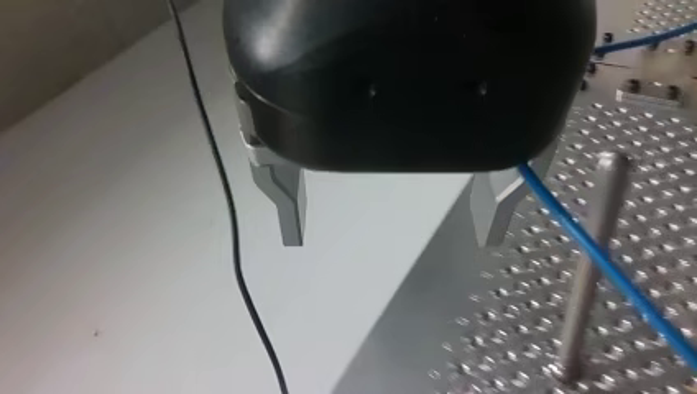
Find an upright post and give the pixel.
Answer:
(589, 278)

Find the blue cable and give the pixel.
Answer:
(613,274)

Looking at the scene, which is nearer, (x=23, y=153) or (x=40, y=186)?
(x=40, y=186)

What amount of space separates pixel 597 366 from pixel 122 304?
113.2 centimetres

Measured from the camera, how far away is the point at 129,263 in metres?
1.272

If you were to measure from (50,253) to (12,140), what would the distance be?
2.460ft

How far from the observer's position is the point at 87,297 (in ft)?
4.002

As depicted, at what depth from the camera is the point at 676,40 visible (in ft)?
1.584

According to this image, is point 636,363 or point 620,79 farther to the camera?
point 620,79

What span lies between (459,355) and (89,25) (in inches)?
88.86

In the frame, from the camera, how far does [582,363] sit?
0.937ft

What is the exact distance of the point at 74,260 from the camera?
133.1 centimetres

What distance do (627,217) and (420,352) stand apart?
0.178m

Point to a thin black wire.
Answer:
(234, 247)

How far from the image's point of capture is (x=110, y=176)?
1578 mm

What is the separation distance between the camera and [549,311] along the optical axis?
0.312 meters

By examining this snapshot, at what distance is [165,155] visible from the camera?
5.256 ft

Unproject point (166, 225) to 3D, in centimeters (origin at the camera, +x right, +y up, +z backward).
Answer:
(-50.4, -3.6, -134.8)

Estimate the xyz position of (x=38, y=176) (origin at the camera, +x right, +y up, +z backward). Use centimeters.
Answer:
(-104.0, 11.9, -165.3)

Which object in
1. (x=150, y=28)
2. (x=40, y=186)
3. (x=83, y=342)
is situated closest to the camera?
(x=83, y=342)
